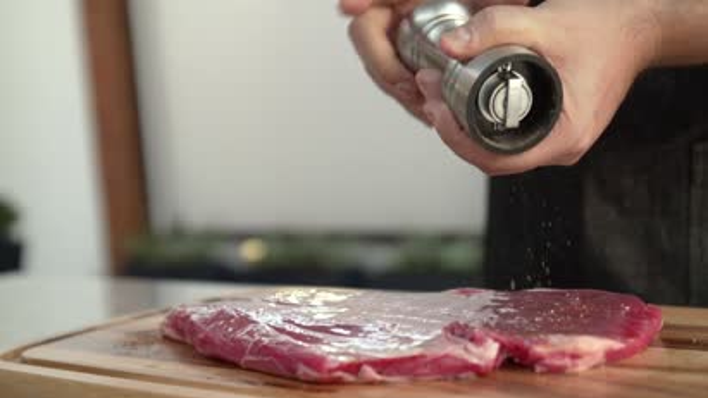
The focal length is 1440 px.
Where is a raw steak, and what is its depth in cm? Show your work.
Location: (414, 333)
Endpoints: (166, 333), (658, 329)
Apparent size = √((658 − 166)² + (333 − 329)²) = 492 px
Actual size ≈ 26.0 cm
Depth = focal length × actual size / apparent size = 1440 × 26.0 / 492 = 76.1 cm
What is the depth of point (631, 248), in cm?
95.3
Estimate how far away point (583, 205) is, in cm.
95.9
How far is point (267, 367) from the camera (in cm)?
74.3
